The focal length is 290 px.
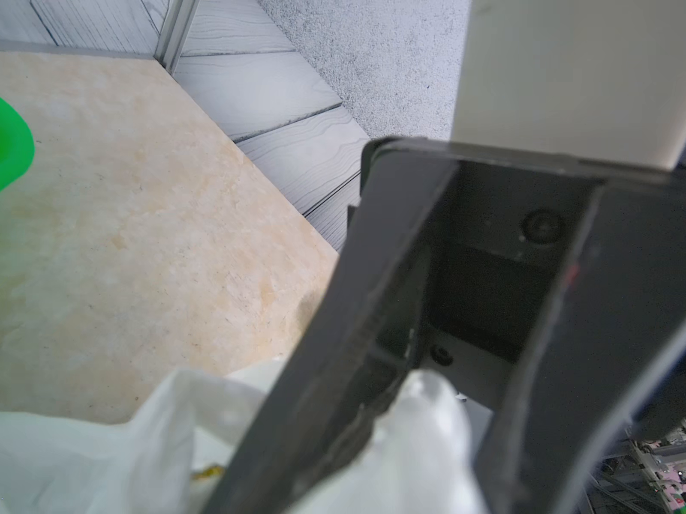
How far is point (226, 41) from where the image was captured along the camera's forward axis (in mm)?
586

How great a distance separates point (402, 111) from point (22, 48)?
602 mm

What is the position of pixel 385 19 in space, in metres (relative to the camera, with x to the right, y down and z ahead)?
(0.076, -0.406, 0.552)

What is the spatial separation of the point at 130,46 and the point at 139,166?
297mm

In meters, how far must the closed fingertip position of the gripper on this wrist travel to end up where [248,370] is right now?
0.303

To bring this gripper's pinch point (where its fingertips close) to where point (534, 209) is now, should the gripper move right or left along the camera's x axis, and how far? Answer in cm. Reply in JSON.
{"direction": "right", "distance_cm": 3.9}

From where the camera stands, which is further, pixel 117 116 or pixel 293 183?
pixel 293 183

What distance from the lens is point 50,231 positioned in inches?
11.54

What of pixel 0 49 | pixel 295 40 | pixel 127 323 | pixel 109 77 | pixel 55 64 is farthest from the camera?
pixel 295 40

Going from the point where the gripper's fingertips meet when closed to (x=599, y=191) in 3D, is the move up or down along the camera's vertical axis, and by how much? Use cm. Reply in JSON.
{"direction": "up", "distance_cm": 6.6}

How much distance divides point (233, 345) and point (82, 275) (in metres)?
0.174

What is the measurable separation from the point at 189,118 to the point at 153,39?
0.172 metres

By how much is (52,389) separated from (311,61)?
64.4 cm

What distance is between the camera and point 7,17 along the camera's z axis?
1.257 feet

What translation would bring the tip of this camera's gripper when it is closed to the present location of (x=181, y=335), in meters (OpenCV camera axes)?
(-0.188, 0.032, 0.236)

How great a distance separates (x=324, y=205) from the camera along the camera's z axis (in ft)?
2.261

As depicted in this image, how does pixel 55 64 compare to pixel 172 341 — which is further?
pixel 55 64

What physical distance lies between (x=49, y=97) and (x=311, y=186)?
0.428 meters

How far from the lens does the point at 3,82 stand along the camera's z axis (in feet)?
1.137

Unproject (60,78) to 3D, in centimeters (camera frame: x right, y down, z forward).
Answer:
(-39.3, -23.1, 40.3)

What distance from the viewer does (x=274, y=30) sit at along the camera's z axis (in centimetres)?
59.1

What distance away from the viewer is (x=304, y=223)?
637 millimetres

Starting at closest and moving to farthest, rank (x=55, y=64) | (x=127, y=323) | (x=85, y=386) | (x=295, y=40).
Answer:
(x=85, y=386) → (x=127, y=323) → (x=55, y=64) → (x=295, y=40)

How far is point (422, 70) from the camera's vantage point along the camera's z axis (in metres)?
0.579

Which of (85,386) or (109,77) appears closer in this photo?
(85,386)

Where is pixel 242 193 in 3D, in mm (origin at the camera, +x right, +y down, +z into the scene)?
(-188, -109, 540)

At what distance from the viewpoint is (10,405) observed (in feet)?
0.699
